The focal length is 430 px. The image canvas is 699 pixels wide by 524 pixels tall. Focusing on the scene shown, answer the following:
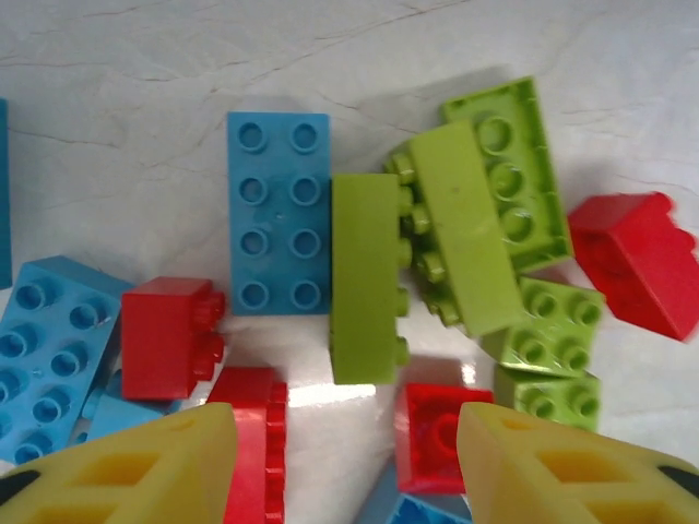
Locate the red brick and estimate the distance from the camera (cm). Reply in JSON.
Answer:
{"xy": [437, 436], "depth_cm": 14.2}

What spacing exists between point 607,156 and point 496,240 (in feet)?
0.236

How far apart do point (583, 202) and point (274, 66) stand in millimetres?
123

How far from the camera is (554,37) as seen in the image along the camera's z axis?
0.502 feet

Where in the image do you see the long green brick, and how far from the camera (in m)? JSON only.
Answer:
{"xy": [366, 278], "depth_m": 0.126}

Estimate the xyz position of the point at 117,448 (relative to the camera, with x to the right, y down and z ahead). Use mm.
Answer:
(-37, 30, 70)

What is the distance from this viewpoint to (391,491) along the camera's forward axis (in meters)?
0.153

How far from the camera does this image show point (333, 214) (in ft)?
0.407

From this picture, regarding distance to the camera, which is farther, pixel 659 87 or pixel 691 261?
pixel 659 87

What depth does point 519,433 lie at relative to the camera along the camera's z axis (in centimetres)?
7.4

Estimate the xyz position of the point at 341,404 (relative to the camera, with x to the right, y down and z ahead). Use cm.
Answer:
(-0.1, 5.4, 16.4)

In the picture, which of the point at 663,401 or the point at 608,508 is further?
the point at 663,401

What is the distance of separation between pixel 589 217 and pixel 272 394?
124 millimetres

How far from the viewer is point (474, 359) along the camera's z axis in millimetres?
166

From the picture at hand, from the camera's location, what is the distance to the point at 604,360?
171mm

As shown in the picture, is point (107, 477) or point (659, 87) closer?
point (107, 477)

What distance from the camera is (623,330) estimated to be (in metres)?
0.170

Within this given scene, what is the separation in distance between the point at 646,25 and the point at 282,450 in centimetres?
20.0

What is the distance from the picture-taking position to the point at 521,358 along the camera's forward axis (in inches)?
5.70
